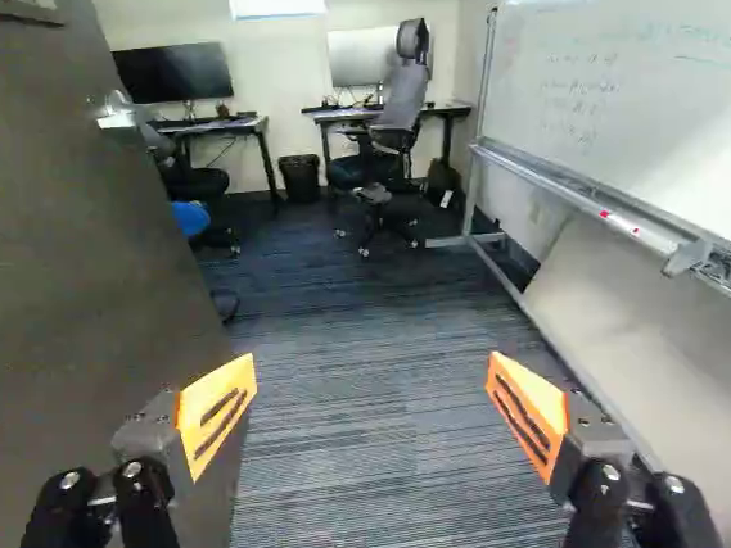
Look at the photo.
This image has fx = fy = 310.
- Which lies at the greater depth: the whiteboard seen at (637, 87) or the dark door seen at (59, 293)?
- It's the whiteboard.
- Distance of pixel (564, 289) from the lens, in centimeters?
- Close to 130.3cm.
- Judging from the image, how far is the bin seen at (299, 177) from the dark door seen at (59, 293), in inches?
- It's about 104.0in.
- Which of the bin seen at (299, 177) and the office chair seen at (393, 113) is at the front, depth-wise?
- The nearer one is the office chair.
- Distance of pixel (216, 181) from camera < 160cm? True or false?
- False.
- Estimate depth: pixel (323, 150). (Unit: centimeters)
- Somewhere near 294.4cm.
